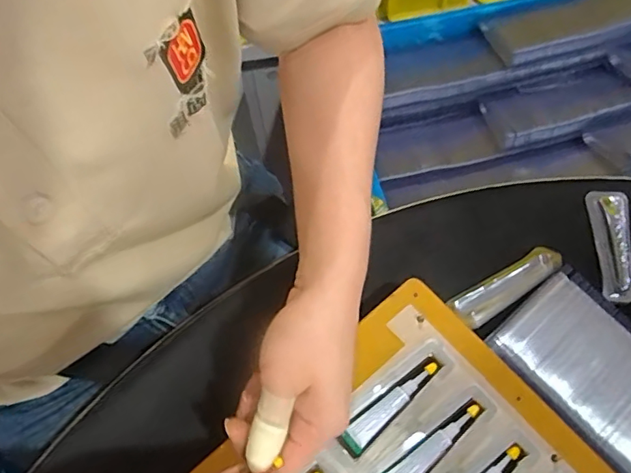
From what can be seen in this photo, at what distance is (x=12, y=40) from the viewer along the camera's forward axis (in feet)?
0.62

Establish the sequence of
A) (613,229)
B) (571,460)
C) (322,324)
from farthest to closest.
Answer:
1. (613,229)
2. (571,460)
3. (322,324)

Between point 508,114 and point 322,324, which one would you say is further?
point 508,114

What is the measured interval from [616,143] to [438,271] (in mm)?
403

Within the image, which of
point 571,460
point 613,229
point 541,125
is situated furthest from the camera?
point 541,125

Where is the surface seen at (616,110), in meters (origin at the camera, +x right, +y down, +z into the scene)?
(0.420, -0.174, 0.705)

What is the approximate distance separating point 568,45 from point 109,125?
2.291ft

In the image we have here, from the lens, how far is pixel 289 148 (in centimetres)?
36.1

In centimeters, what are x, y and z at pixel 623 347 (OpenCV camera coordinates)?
(24.2, 8.7, 37.7)

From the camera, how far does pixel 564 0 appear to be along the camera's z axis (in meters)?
0.81

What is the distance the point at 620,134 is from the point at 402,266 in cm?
43.8

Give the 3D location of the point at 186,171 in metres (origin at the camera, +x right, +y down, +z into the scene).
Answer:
(-0.070, -0.034, 0.298)

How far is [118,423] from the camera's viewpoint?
394 mm

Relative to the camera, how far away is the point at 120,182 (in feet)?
0.82

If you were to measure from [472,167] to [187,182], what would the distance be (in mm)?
490

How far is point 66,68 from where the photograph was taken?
206 mm

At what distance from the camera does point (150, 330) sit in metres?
0.44

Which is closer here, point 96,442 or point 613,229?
point 96,442

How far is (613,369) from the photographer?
372 millimetres

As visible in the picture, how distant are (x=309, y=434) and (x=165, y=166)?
0.16m

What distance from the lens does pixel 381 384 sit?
1.184 ft

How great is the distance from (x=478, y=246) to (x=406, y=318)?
110mm
